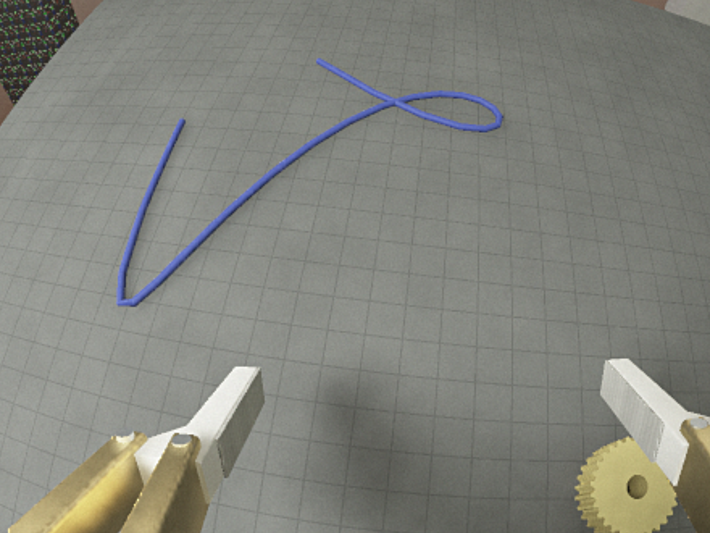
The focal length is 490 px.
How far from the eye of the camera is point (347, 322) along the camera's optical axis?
194 millimetres

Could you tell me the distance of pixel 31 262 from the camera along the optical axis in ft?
0.689

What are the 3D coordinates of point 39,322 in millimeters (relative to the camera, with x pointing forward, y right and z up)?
(194, -147, -26)

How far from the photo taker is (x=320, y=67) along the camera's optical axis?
0.276 metres

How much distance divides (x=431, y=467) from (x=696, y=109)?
296mm

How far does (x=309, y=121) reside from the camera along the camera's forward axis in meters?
0.251

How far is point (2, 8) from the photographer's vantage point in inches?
41.27

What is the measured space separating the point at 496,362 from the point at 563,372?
0.029m

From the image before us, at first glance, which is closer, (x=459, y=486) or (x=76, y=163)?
(x=459, y=486)

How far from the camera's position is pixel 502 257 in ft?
0.684

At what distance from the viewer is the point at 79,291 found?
0.202 m

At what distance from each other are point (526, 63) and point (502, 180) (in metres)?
0.107

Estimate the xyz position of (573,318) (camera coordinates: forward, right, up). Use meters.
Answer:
(0.193, 0.093, -0.023)

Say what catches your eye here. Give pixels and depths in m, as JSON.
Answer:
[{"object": "gear", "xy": [612, 496], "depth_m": 0.142}]

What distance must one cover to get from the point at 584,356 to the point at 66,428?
0.217 meters

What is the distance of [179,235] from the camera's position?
0.710ft
